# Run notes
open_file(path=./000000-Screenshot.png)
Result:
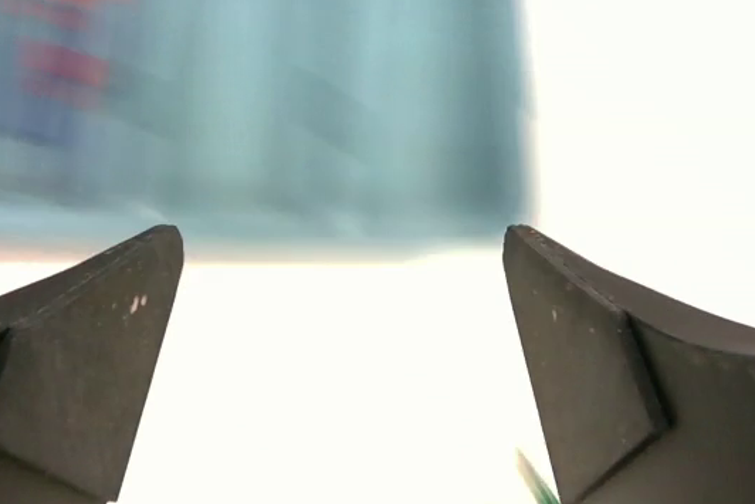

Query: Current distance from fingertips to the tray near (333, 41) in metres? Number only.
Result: 0.285
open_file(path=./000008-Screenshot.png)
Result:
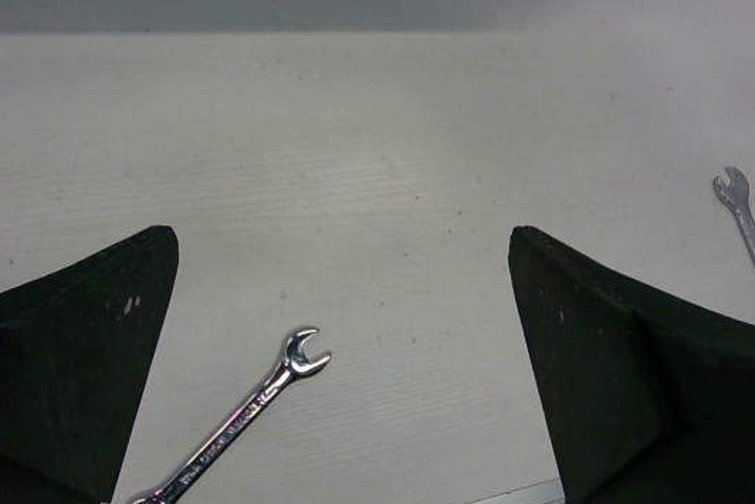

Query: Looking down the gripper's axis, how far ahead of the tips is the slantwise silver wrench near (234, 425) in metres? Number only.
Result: 0.009
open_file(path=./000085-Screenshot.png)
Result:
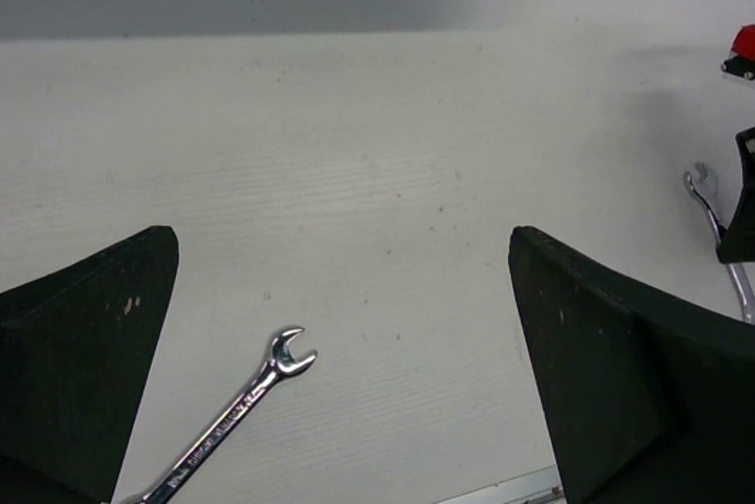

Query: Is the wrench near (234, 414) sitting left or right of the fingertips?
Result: left
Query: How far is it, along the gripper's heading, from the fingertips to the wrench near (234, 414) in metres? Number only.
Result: 0.015
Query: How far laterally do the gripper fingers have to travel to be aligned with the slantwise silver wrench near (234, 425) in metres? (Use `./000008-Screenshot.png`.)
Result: left 0.069
